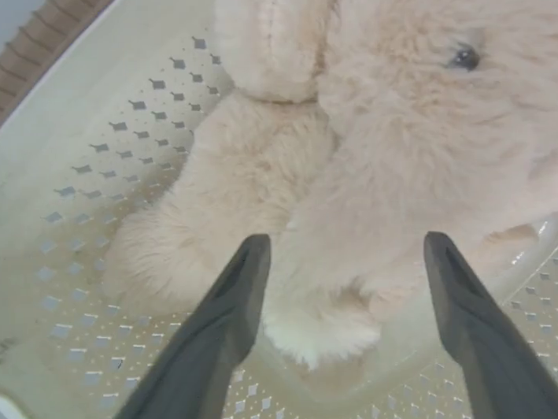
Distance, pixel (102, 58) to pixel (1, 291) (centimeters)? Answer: 10.4
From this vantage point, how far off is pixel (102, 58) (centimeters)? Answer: 16.5
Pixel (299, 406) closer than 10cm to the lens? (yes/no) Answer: no
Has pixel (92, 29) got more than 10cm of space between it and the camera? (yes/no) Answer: yes
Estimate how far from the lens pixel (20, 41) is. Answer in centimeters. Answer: 14.7
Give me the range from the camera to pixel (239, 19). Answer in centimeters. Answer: 14.2
